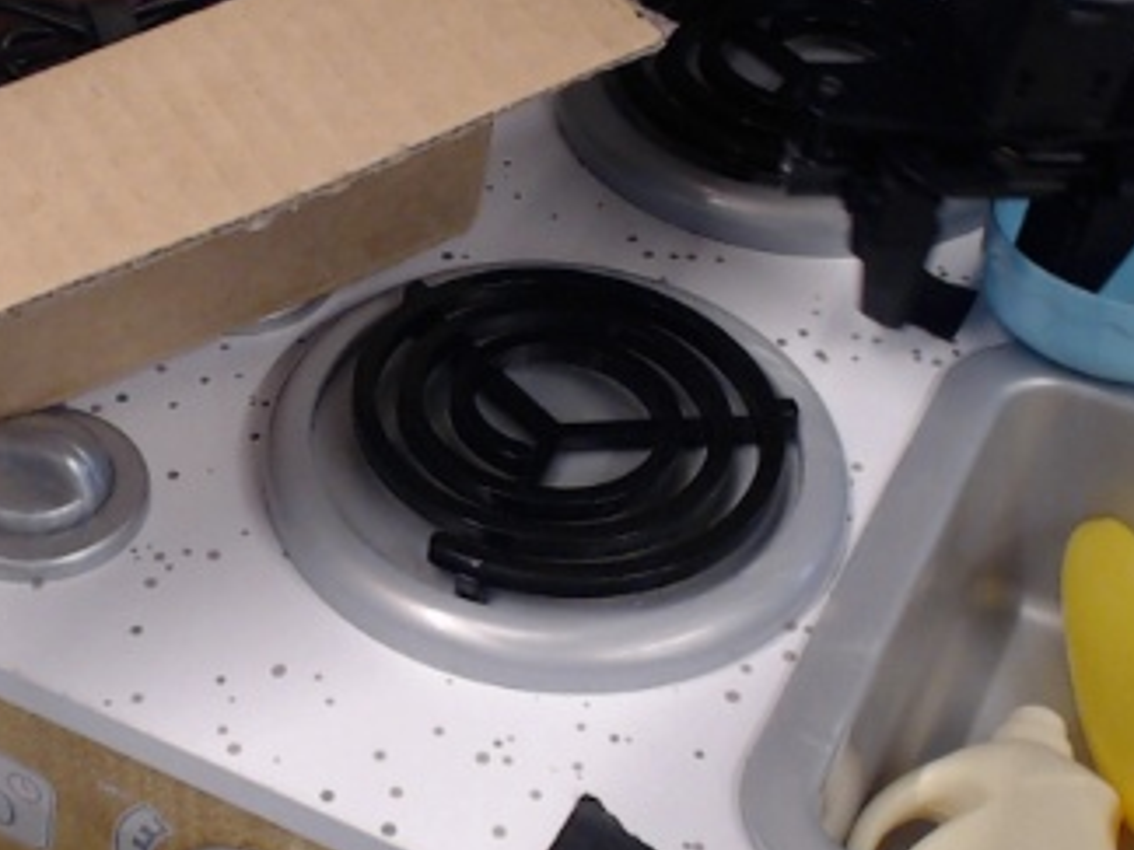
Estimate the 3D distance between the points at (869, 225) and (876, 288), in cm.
2.1
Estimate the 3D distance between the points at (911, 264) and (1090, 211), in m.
0.042
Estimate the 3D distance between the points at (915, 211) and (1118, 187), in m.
0.047
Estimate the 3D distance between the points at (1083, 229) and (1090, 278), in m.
0.014
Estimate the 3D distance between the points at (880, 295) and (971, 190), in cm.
3.3
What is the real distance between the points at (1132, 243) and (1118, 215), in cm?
1.1
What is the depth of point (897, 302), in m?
0.517
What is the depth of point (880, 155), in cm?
48.8
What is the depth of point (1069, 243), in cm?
51.0
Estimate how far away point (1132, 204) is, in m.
0.489
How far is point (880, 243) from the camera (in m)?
0.498
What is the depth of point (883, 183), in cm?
48.6
